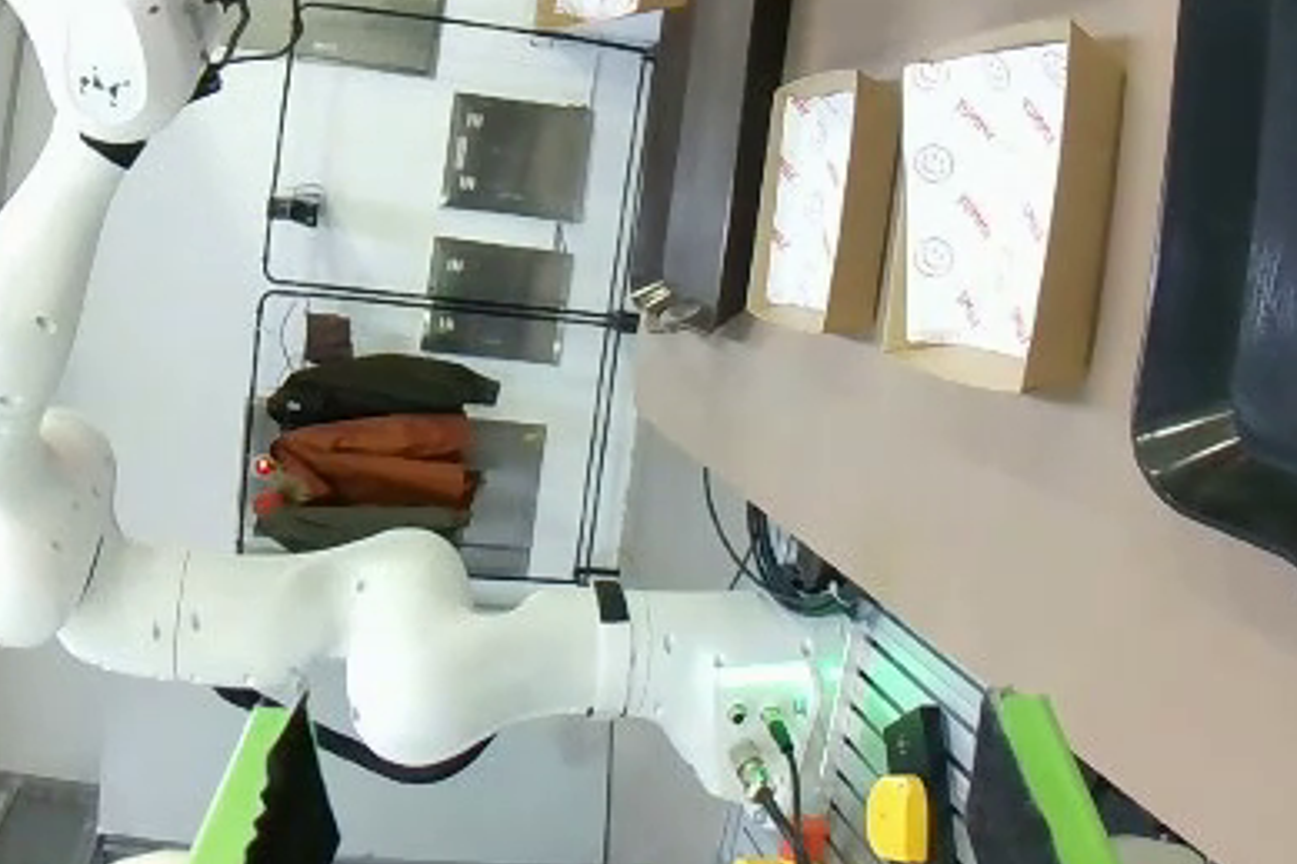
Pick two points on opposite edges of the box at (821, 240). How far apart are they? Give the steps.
True size ≈ 14.8 cm
Edge pixels: (809, 332), (844, 74)
Size in the image = √((844 - 809)² + (332 - 74)²) = 260 px
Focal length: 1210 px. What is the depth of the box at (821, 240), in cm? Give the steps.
Depth = focal length × true size / size in the image = 1210 × 14.8 / 260 = 68.9 cm
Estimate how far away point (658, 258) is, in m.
1.08
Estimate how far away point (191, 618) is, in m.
0.83
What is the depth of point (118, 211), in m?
4.12
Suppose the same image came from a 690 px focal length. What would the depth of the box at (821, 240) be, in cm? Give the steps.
Depth = focal length × true size / size in the image = 690 × 14.8 / 260 = 39.3 cm
